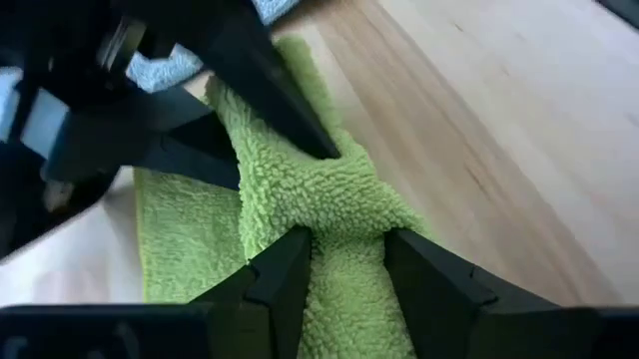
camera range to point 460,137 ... 12.0 centimeters.
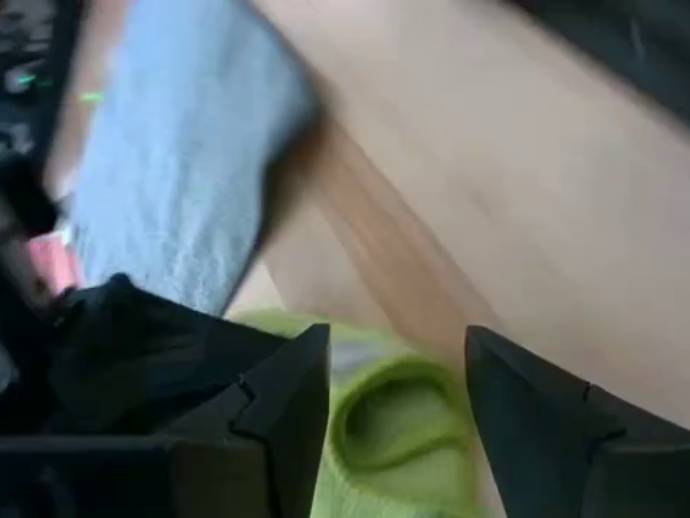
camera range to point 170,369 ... 17.0 centimeters.
